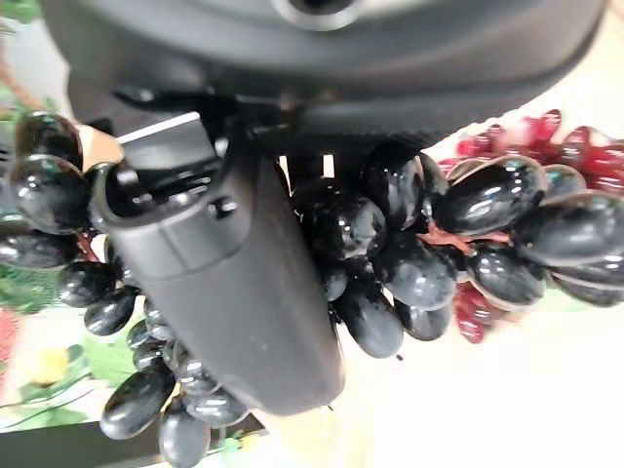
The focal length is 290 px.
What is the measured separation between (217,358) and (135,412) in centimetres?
5.7

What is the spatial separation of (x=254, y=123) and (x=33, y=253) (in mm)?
87

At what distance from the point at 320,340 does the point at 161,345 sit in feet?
0.211

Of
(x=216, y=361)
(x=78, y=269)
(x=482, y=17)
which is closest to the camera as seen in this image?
(x=482, y=17)

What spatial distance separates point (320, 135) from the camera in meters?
0.065

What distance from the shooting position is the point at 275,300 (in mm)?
64

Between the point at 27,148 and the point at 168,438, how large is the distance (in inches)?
3.96

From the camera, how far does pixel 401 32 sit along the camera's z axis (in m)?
0.040

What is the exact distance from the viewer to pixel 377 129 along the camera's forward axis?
6.4 centimetres

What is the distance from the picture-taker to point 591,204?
6.7 cm

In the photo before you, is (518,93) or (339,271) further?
(339,271)

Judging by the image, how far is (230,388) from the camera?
0.245ft

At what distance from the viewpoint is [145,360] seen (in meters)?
0.106

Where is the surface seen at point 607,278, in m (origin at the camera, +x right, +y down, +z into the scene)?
(0.076, 0.009, 0.073)

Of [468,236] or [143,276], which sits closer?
[143,276]

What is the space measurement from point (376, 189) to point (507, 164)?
0.033 m

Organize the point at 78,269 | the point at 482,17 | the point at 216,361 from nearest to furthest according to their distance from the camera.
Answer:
the point at 482,17
the point at 216,361
the point at 78,269

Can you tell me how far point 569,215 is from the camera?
68 millimetres

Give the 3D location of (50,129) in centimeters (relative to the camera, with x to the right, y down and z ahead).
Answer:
(-7.9, -3.4, 8.8)

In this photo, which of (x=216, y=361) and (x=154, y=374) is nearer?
(x=216, y=361)

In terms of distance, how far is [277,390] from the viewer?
3.09 inches

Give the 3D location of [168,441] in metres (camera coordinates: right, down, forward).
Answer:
(-0.048, 0.067, 0.098)

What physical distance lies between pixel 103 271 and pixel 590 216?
14.4cm
